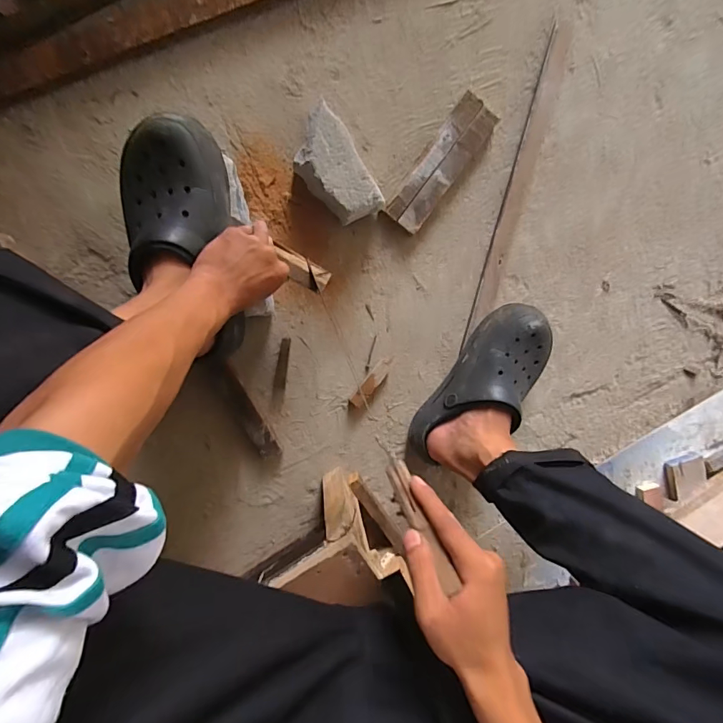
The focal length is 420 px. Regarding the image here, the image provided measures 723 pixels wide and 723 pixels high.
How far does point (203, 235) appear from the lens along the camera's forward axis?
0.457 metres

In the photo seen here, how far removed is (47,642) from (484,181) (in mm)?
680

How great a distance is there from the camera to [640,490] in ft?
2.324

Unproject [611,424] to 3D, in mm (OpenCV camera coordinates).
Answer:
(420, 107, 711)

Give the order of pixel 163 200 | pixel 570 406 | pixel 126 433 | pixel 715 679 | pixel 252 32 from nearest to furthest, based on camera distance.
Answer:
pixel 126 433
pixel 715 679
pixel 163 200
pixel 252 32
pixel 570 406

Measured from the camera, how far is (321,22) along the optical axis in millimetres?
582

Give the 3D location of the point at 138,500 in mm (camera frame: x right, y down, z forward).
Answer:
(-109, 68, 206)

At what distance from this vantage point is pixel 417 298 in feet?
2.136

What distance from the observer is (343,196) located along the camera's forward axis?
0.553 m

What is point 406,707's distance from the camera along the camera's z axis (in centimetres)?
34.5

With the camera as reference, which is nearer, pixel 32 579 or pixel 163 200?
pixel 32 579

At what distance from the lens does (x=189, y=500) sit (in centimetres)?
66.5

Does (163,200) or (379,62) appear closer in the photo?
(163,200)

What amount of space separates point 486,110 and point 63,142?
589mm

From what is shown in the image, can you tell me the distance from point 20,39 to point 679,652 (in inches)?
38.12

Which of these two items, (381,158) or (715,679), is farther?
(381,158)

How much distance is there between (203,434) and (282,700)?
0.416m

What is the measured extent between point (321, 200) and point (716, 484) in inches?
31.04

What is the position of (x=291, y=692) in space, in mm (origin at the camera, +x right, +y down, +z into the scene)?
(-52, 245, 313)

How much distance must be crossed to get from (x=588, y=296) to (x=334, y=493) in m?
0.500

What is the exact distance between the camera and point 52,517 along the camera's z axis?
0.163 metres

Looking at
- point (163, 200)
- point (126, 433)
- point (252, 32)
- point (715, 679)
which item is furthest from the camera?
point (252, 32)

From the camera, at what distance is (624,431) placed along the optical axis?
71.4cm
